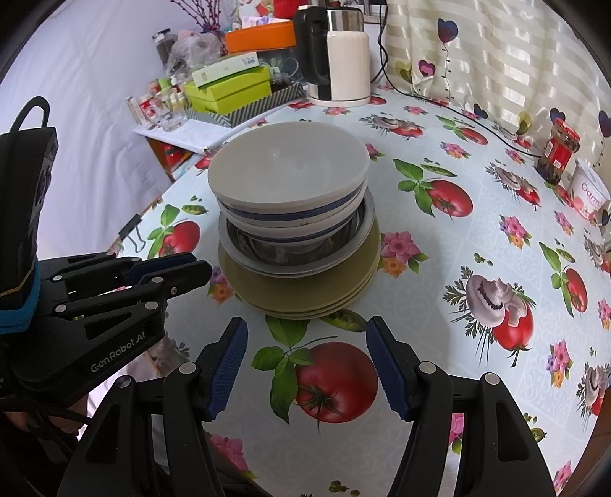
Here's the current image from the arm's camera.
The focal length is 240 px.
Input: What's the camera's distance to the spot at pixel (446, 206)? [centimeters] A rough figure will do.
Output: Approximately 24 centimeters.
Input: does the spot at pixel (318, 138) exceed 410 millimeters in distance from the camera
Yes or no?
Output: no
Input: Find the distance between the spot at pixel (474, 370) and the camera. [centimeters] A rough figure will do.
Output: Somewhere near 15 centimeters.
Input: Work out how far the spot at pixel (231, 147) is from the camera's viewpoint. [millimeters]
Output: Maybe 161 millimeters.
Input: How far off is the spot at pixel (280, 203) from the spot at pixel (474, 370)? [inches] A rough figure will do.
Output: I get 8 inches.
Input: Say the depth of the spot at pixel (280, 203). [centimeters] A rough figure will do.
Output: I'd say 12 centimeters.
